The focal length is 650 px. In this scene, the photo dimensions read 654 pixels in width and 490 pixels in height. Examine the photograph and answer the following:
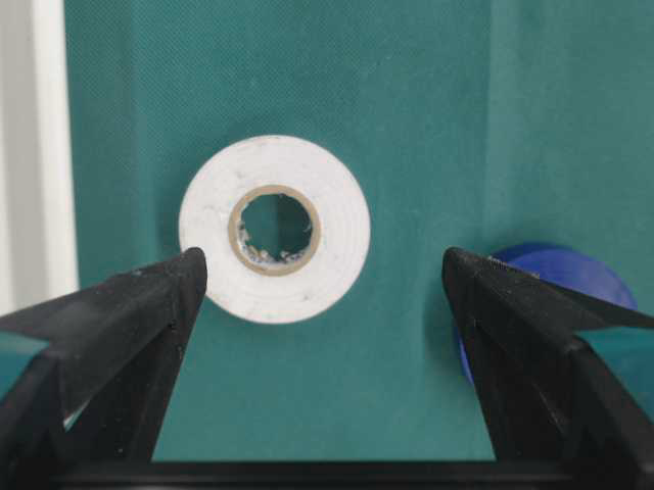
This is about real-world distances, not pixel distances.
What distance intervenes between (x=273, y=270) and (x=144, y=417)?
0.137 metres

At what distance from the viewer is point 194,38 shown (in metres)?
0.266

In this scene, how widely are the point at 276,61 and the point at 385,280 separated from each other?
0.339 ft

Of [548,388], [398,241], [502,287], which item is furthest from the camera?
[398,241]

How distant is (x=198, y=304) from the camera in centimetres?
16.1

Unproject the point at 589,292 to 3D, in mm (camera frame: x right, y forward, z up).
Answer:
(111, 266, -21)

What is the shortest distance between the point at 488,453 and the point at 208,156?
183 mm

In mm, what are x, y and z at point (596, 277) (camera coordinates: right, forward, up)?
(114, 265, -15)

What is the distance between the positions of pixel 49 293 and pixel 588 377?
199 millimetres

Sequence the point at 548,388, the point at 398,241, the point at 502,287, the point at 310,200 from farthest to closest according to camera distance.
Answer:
the point at 398,241, the point at 310,200, the point at 502,287, the point at 548,388

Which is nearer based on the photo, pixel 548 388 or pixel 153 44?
pixel 548 388

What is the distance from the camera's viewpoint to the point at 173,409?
0.291 meters

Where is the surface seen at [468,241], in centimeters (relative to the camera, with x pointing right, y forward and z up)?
(6.5, 28.1, 0.0)

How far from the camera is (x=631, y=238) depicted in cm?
28.1

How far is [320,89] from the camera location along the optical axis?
270 mm

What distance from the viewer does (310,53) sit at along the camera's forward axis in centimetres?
26.8

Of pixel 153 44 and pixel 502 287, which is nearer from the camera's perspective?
pixel 502 287

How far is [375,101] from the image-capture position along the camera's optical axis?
0.890ft

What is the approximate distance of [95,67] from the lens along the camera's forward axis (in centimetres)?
26.8

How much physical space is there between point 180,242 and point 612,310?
18.3 centimetres

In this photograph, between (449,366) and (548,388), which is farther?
(449,366)

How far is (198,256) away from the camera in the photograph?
0.516ft

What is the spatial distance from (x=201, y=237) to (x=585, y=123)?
16.7 cm
